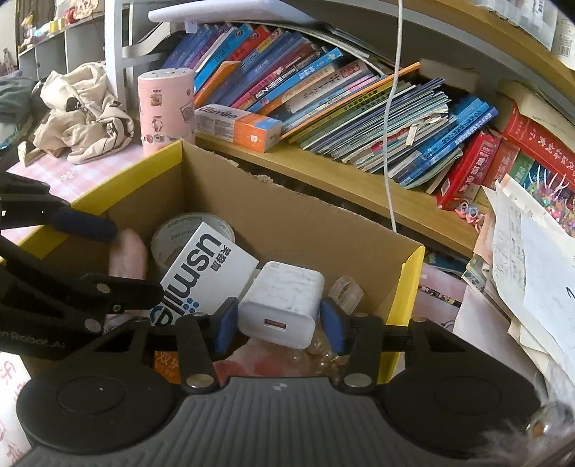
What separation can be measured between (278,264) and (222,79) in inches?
15.67

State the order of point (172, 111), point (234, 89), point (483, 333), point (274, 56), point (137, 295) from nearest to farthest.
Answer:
point (137, 295) → point (483, 333) → point (172, 111) → point (274, 56) → point (234, 89)

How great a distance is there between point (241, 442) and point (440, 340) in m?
0.068

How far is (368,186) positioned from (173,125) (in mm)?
289

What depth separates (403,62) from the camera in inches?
12.23

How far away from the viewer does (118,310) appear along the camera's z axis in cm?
11.0

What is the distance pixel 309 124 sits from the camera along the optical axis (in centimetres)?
38.1

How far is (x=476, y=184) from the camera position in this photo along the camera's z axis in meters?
0.320

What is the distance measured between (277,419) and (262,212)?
19.8 centimetres

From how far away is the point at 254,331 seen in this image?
130 millimetres

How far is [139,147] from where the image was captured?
17.82 inches

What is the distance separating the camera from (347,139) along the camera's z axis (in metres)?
0.374

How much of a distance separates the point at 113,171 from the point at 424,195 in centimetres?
51.8

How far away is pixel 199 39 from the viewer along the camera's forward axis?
0.369 metres

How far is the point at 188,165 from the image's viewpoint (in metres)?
0.248

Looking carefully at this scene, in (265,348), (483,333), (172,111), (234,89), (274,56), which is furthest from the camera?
(234,89)

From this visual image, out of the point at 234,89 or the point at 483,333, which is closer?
the point at 483,333

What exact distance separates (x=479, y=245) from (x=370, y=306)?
0.129 m

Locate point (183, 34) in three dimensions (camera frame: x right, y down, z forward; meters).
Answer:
(-0.175, -0.383, 0.371)

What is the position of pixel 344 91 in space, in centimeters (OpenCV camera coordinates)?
(9.6, -21.3, 33.8)

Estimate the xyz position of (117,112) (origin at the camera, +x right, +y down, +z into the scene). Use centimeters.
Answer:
(-30.4, -24.1, 40.5)

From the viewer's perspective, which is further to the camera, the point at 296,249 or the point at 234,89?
the point at 234,89
